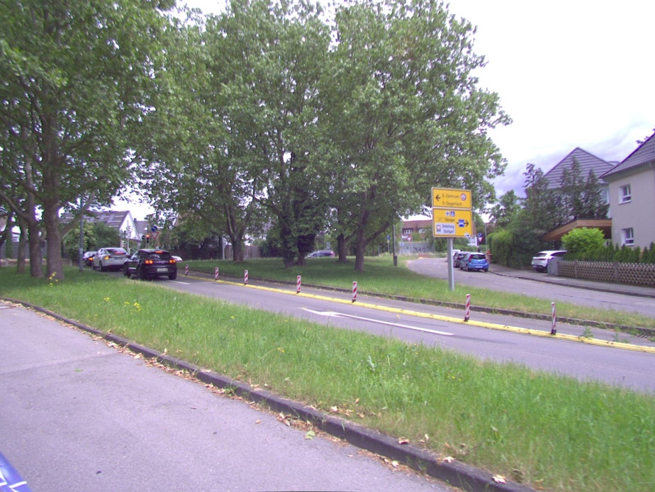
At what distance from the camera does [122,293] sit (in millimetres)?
11847

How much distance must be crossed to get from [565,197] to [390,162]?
18.8m

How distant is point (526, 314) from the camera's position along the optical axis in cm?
1187

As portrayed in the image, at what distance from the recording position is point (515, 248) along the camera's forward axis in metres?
34.8

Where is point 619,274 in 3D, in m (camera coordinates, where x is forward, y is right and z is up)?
(22.44, 15.46, -1.46)

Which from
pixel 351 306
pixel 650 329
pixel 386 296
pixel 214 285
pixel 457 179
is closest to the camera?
pixel 650 329

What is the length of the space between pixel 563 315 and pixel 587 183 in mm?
27735

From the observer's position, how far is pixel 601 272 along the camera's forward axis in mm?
23828

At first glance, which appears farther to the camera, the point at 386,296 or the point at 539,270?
the point at 539,270

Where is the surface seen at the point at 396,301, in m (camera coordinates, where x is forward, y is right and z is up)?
(14.66, 2.42, -1.91)

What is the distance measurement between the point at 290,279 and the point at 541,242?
23737 millimetres

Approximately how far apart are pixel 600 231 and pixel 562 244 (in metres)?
7.97

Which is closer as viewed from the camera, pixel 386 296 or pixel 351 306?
pixel 351 306

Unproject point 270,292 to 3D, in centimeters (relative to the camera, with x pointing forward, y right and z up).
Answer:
(1654, -233, -182)

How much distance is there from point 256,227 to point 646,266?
32.0 m

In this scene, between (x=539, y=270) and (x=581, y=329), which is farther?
(x=539, y=270)

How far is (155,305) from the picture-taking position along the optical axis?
31.3ft

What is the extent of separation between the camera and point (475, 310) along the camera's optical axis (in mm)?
12686

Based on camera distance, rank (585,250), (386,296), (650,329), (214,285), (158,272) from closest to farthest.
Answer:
(650,329)
(386,296)
(214,285)
(158,272)
(585,250)

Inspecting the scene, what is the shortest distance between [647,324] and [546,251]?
22.7 m

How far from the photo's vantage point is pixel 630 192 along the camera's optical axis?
27778 millimetres

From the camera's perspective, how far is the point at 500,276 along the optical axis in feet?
99.9

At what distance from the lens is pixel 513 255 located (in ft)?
117
